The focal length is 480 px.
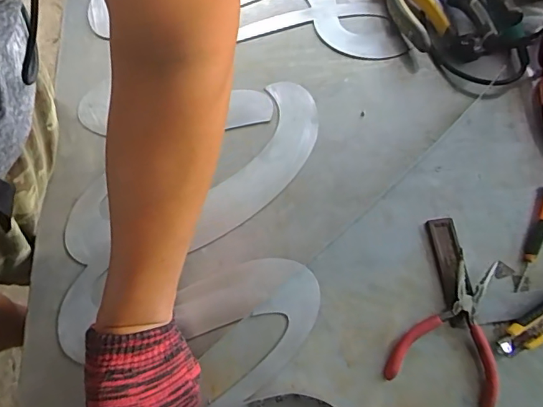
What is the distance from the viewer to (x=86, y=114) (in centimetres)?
57.2

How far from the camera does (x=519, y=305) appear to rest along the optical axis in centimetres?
50.9

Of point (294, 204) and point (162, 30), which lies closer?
point (162, 30)

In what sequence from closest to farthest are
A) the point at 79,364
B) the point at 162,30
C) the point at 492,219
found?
the point at 162,30
the point at 79,364
the point at 492,219

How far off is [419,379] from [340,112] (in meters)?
0.304

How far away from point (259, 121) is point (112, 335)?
30.1cm

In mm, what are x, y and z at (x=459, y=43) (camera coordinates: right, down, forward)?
(232, -197, 597)

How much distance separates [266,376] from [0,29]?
377 millimetres

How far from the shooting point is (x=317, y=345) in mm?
490

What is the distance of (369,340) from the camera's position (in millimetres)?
488

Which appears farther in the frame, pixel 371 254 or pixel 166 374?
pixel 371 254

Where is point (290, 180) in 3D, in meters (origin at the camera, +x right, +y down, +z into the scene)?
(0.021, -0.026, 0.546)

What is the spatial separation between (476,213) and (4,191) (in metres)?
0.471

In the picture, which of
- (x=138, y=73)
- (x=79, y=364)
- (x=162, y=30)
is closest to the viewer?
(x=162, y=30)

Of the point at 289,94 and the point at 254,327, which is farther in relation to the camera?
the point at 289,94

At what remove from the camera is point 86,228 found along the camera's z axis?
51.8cm

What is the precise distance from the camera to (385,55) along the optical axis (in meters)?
0.615

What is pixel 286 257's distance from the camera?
519 mm

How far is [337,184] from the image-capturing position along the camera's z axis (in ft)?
1.785

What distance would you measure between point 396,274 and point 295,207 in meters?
0.129

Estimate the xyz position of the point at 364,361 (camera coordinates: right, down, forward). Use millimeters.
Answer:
(93, 157, 483)

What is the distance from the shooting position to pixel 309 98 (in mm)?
576

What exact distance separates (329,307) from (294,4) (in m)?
0.392
